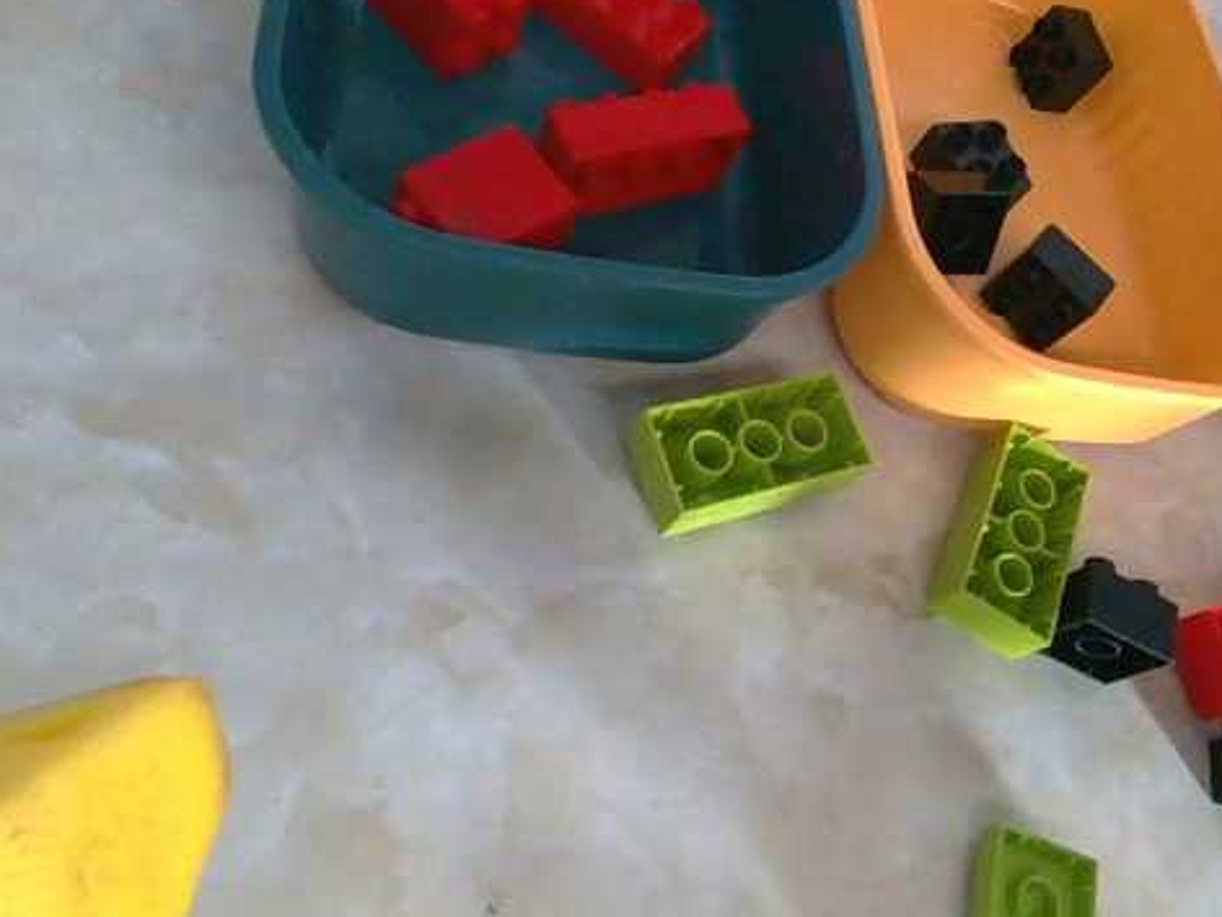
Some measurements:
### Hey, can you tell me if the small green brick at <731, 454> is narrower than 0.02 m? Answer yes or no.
No.

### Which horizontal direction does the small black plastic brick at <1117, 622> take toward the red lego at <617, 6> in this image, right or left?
left

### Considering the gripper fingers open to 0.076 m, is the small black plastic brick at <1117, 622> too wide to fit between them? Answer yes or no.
No.

